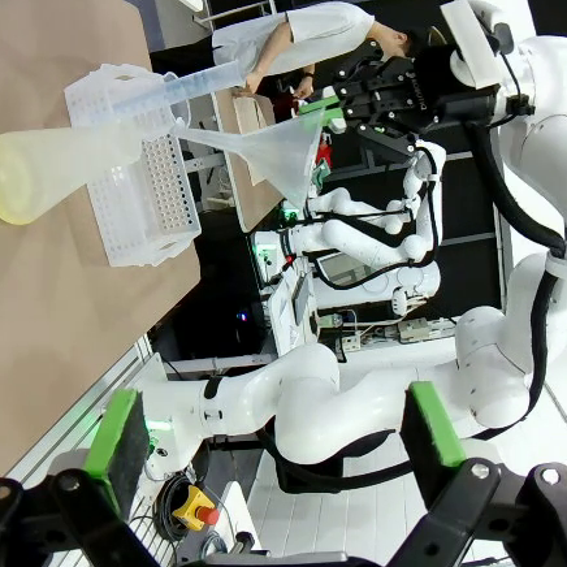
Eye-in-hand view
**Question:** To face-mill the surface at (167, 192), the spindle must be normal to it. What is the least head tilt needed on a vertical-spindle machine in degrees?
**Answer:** 87 deg

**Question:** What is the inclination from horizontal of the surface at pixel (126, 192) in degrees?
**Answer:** 3 deg

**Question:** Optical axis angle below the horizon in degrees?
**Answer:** 12 deg

